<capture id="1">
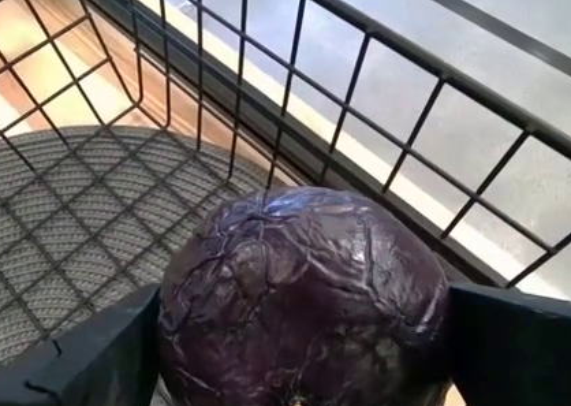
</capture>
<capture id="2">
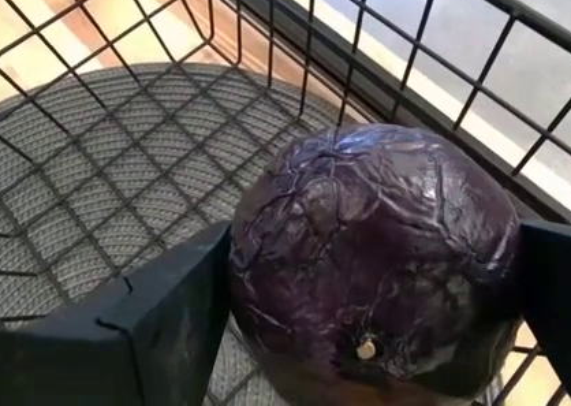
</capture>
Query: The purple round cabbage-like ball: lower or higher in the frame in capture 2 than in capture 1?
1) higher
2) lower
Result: 1
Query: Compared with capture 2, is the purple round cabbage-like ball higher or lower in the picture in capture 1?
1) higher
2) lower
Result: 2
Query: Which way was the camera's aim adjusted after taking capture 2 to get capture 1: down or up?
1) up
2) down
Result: 1
